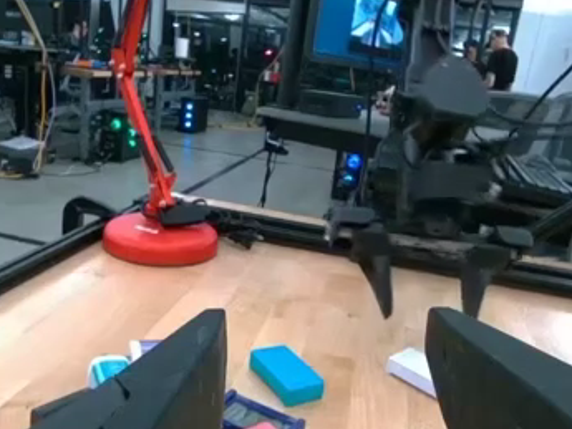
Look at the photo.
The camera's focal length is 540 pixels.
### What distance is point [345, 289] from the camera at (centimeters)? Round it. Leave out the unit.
65

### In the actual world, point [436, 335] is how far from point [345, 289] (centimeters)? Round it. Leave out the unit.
55

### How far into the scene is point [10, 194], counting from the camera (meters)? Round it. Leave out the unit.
3.35

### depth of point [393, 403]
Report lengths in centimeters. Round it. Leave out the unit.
43

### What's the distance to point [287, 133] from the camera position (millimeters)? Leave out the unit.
1235

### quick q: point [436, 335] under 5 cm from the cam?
no

